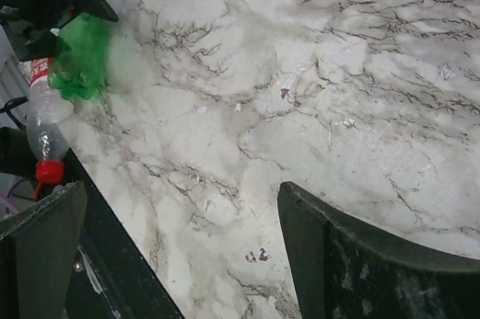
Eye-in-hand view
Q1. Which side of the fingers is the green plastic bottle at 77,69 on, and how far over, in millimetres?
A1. left: 137 mm

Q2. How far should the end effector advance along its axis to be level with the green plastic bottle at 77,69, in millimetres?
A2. approximately 278 mm

